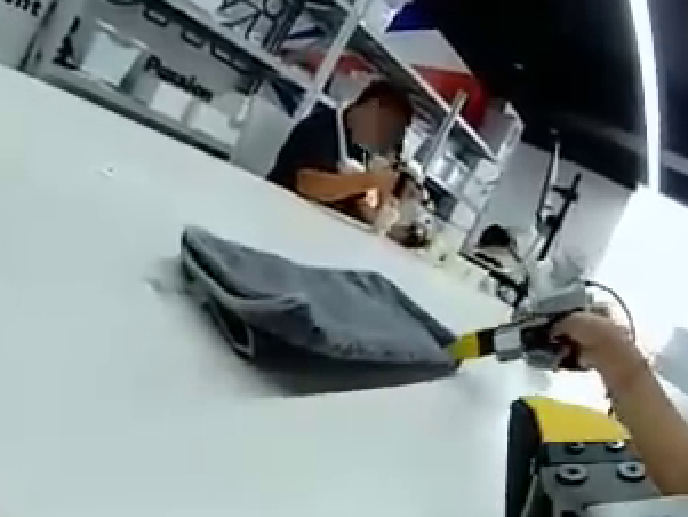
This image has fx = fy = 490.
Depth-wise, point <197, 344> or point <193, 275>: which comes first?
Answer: Point <197, 344>.
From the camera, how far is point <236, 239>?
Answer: Approximately 24.0 inches.
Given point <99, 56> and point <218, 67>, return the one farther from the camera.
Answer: Point <218, 67>.
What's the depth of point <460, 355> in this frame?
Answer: Approximately 23.0 inches.
